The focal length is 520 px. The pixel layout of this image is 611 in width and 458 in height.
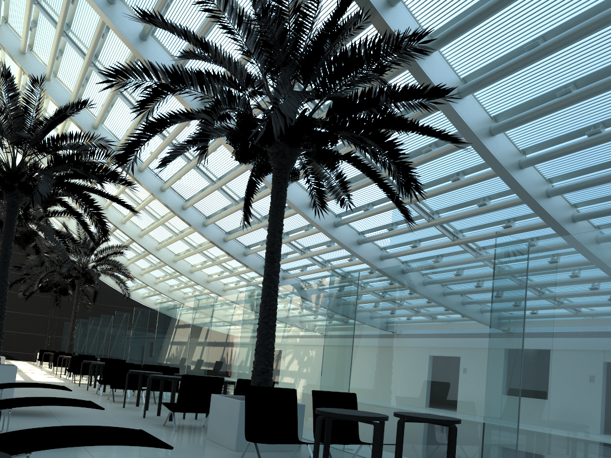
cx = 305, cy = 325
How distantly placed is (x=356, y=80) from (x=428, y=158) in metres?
4.45

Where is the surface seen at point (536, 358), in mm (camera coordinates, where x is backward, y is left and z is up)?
(-5130, -2274, -325)

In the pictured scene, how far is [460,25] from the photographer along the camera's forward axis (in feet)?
26.0

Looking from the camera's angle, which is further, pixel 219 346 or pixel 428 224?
pixel 428 224

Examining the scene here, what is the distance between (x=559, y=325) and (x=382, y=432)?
197cm

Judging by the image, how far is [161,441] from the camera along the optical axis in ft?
13.6

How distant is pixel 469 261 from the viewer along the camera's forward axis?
6.00 m

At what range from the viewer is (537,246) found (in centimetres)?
528

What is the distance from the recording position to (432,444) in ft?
20.1

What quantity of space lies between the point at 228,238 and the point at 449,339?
47.4ft

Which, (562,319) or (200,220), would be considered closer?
(562,319)

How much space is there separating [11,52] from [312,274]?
1188 cm

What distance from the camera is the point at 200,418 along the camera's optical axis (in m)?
10.1

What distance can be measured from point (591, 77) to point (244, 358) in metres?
7.38

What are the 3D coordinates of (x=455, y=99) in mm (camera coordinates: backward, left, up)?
(-8957, -2584, 3891)

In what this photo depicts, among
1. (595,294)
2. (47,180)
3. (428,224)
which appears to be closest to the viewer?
(595,294)

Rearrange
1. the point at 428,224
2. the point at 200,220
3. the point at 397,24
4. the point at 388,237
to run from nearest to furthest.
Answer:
the point at 397,24, the point at 428,224, the point at 388,237, the point at 200,220

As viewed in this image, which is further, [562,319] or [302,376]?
[302,376]

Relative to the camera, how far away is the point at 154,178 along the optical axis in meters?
18.4

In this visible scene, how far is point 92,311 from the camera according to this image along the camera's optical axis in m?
34.8

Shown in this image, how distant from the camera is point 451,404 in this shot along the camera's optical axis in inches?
235

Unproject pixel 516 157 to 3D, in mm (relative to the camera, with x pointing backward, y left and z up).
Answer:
(-9807, -3976, 3169)

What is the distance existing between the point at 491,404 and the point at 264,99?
931 cm
